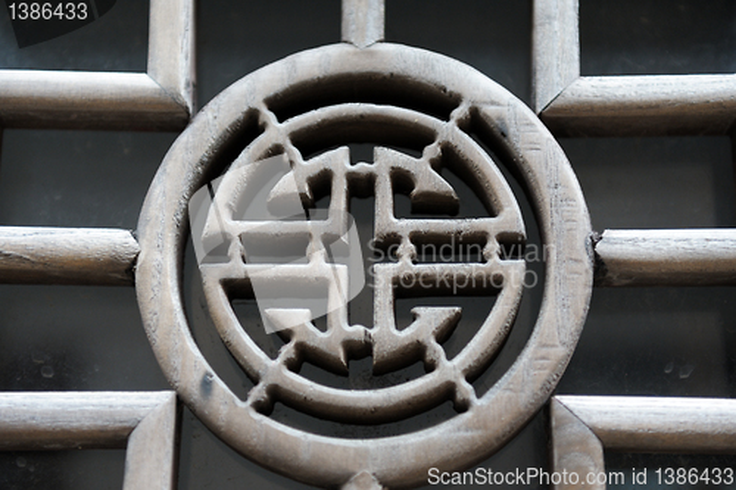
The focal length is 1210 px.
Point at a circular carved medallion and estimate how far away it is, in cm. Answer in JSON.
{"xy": [318, 164], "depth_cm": 43.2}
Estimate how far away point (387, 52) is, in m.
0.44
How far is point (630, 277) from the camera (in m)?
0.43
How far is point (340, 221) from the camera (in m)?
0.43
